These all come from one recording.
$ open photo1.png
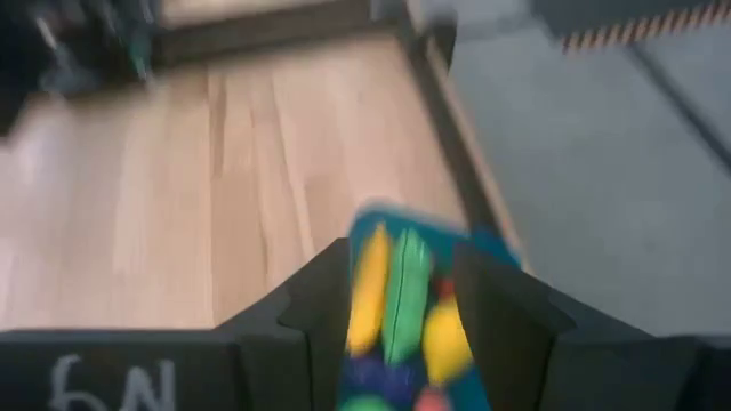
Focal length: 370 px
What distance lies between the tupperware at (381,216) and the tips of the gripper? 18.5 cm
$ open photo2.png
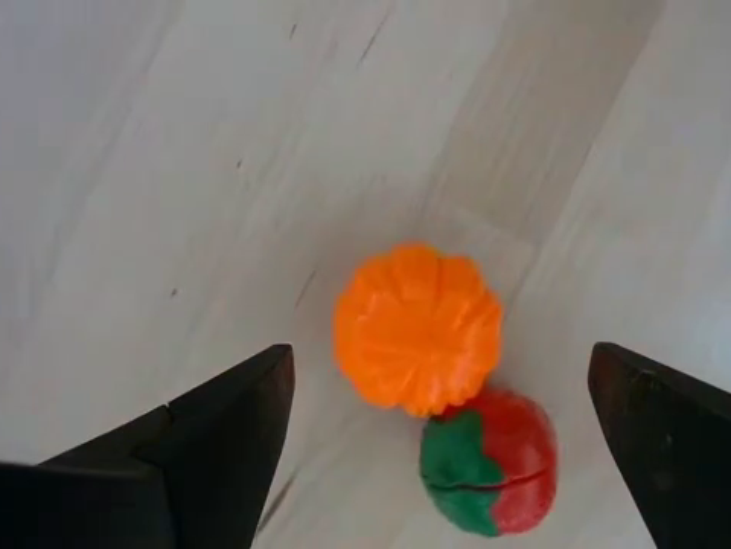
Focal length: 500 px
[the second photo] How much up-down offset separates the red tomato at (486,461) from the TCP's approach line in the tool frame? 3.5 cm down
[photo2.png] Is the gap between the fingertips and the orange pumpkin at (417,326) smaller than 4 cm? Yes
